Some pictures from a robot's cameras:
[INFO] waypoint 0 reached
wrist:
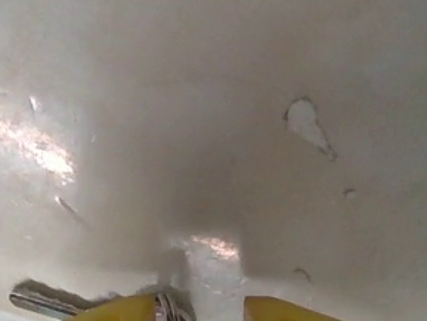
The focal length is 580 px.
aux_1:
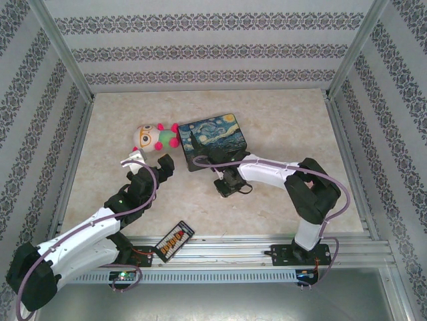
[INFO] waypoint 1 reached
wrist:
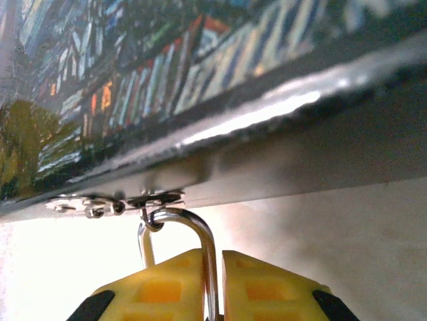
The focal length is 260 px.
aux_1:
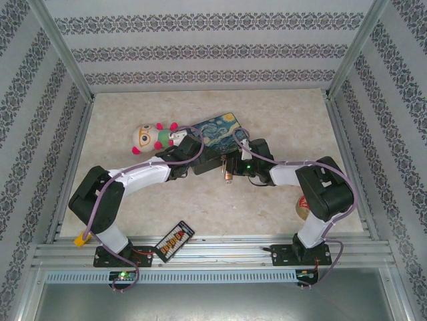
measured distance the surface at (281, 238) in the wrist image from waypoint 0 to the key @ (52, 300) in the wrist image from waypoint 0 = 44 mm.
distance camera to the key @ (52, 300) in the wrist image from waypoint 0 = 109 mm.
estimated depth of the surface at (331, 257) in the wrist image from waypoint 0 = 105 mm.
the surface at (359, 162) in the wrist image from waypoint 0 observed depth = 98 mm.
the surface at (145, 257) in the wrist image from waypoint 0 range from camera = 105 mm.
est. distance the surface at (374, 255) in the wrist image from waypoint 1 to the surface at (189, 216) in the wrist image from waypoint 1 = 65 mm.
